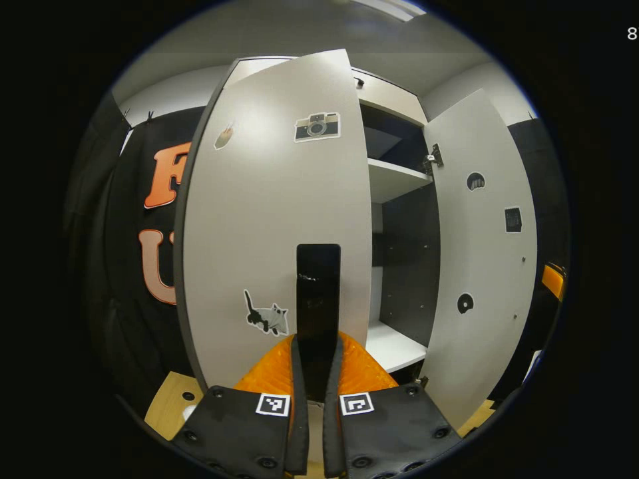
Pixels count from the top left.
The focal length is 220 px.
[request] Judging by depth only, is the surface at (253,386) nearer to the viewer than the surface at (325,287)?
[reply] yes
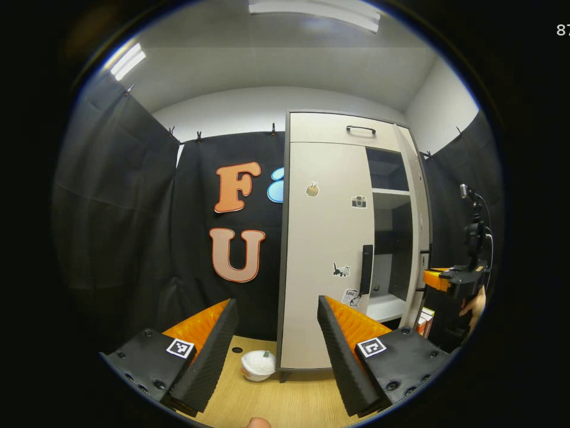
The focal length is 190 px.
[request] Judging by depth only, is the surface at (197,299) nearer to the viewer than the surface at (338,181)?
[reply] no
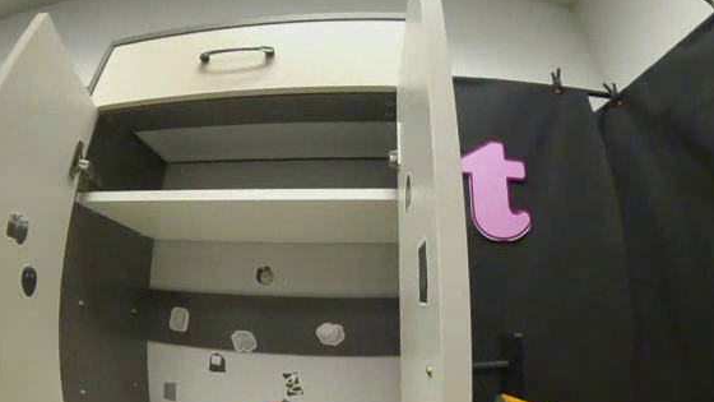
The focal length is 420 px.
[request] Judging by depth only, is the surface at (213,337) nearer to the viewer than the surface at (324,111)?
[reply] no
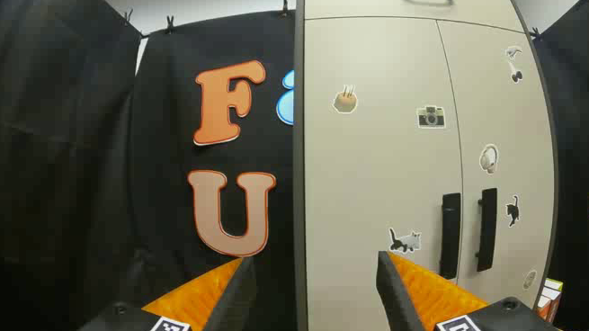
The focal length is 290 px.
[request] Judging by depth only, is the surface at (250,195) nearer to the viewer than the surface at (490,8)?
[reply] no
